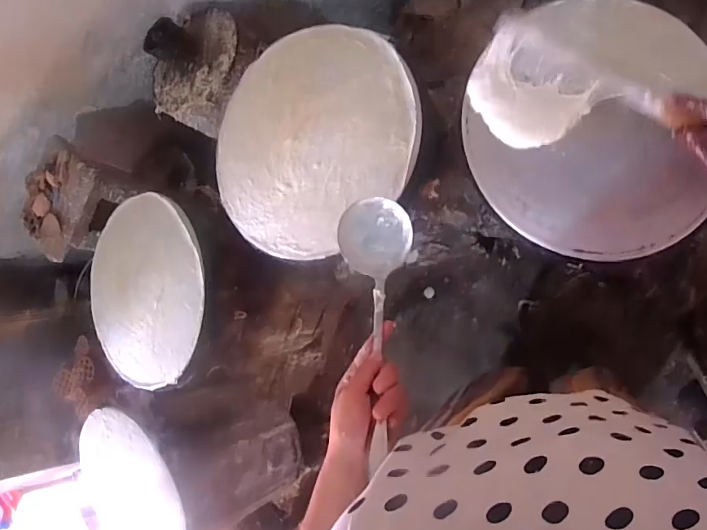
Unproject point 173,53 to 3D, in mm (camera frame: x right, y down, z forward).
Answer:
(-414, -455, 982)

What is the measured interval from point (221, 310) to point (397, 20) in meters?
1.038

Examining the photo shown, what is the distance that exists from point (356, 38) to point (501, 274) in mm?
895

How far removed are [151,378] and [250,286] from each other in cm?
27.2

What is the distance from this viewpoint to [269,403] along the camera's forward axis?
50.55 inches

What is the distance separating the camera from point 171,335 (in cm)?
87.5

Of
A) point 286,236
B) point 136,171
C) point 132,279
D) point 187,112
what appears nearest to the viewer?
point 286,236

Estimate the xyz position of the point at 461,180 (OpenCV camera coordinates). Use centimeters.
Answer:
(20.0, -15.8, 91.0)

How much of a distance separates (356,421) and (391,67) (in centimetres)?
49.6

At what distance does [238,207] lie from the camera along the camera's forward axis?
0.812 meters

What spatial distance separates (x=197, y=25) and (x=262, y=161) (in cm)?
50.4

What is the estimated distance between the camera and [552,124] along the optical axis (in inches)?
23.11

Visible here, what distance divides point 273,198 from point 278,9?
2.250ft

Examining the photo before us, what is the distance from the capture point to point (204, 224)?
0.912 metres

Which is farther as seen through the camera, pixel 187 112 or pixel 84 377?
pixel 84 377

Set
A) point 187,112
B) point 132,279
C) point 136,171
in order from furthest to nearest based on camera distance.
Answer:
point 136,171
point 187,112
point 132,279

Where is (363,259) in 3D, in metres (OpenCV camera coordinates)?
(0.012, -0.007, 0.609)

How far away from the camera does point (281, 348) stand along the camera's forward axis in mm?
1165

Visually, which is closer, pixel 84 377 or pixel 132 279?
pixel 132 279

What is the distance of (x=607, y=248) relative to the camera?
22.33 inches

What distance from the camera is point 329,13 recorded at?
1.246 m

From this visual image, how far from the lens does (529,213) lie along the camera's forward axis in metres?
0.615
